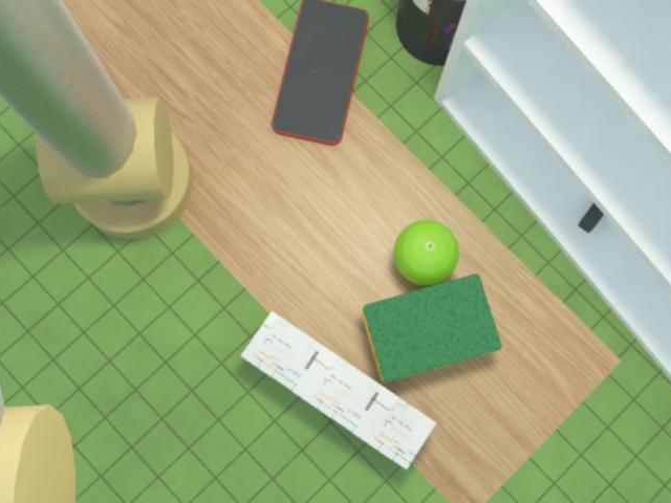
Input: Estimate the camera's range to the sponge at (x=430, y=328).
Output: about 28.7 inches
Input: camera to the box at (x=339, y=390) distance pls
Output: about 28.2 inches
Input: Estimate the camera's range to the point at (x=484, y=128).
Output: about 31.4 inches
Input: Tell me whether the point at (x=47, y=472) is closer to the camera than the point at (x=489, y=498).
Output: yes
Input: Give the depth of the phone at (x=320, y=71) relative to the camera.
Output: about 31.8 inches
Input: What's the camera's distance to the point at (x=476, y=84)?
Output: about 31.7 inches
